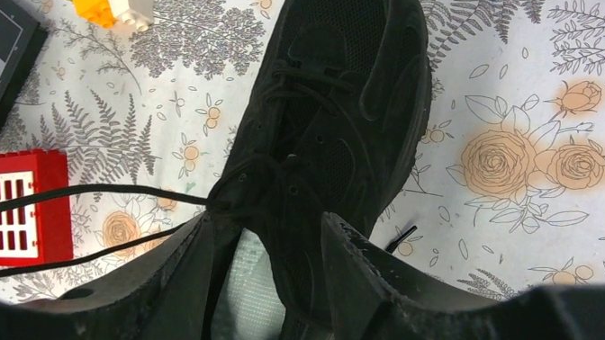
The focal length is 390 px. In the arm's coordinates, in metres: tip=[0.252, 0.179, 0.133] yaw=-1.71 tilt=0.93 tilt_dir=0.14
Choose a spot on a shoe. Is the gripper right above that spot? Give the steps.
Shoe: at (332, 128)
Where the gripper would land: (296, 211)
Offset right in the image ~ 0.015 m
Offset up in the image ~ 0.042 m
Image right, in the arm's axes = (cos(yaw), sin(yaw)) = (cos(-1.71), sin(-1.71)) = (-0.139, -0.990)
Image up, in the arm's axes = (-sin(yaw), cos(yaw)) = (0.990, -0.139)
Move = offset right * image right + offset up * image up = 0.015 * (-0.139, -0.990) + 0.042 * (0.990, -0.139) = (0.039, -0.021) m
Goal = tip + move = (0.252, 0.179) + (0.039, -0.021) = (0.291, 0.158) m
Distance to move = sqrt(0.039**2 + (-0.021)**2) = 0.044 m
Lined up (within 0.02 m)? 0.044 >= 0.02, so no
